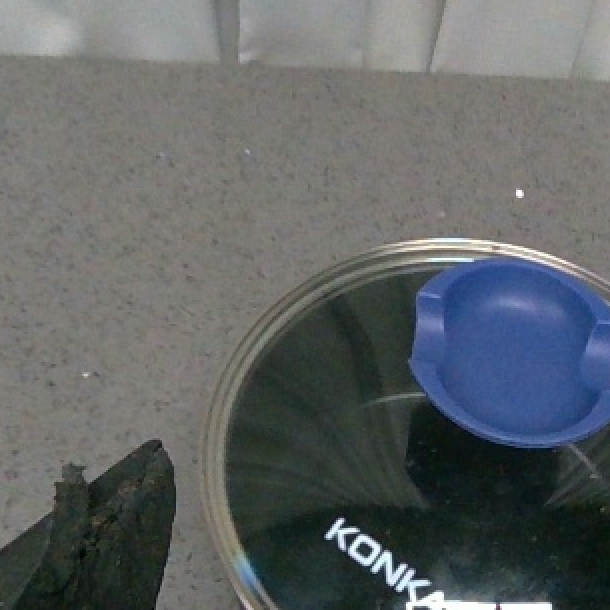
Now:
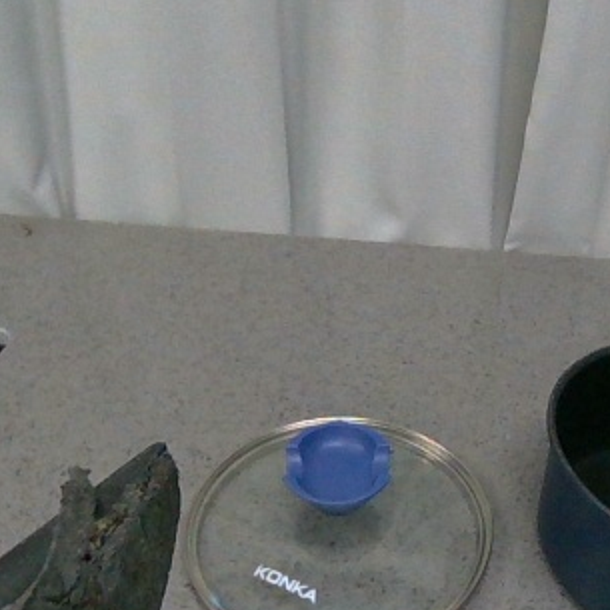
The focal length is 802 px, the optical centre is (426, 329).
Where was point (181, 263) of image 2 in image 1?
out of view
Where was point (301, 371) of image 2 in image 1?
out of view
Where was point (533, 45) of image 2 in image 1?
out of view
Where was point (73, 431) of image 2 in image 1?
out of view
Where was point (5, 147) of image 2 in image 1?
out of view
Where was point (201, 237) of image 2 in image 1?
out of view
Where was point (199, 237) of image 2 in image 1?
out of view
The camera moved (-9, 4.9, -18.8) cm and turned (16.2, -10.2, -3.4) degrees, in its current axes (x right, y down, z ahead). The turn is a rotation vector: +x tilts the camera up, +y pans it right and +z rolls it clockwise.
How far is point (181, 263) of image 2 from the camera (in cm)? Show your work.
Same point in image 1: out of view, so can't triangulate
Depth ≈ 68.3 cm
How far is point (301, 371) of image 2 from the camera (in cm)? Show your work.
Same point in image 1: out of view, so can't triangulate
Depth ≈ 57.1 cm
